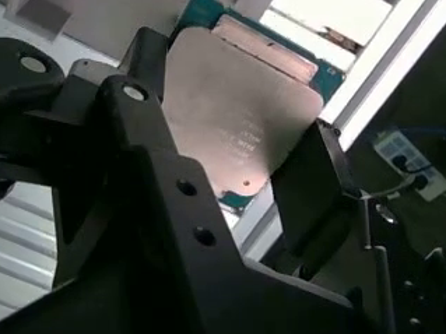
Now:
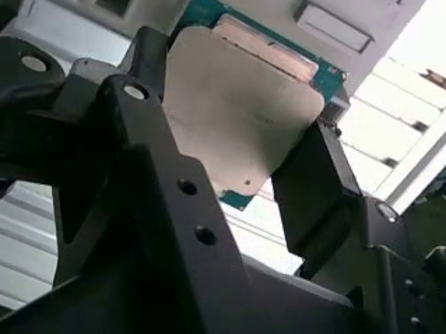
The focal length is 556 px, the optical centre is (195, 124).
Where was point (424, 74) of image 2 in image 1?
[322, 33]
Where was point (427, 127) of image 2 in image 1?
hidden
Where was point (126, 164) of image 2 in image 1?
on the gripper
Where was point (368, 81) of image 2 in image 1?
hidden
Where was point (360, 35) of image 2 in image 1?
out of view
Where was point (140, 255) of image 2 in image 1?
on the gripper
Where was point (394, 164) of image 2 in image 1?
hidden
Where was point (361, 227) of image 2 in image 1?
on the gripper
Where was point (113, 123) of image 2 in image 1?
on the gripper
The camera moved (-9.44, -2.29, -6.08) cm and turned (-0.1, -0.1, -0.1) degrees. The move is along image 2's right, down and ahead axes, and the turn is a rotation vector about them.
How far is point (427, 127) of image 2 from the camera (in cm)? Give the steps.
Match in image 1: hidden, so can't triangulate
Estimated depth: about 45.2 cm
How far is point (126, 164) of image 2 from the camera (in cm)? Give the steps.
Match in image 1: it moves with the camera, so can't triangulate
Estimated depth: about 9.2 cm
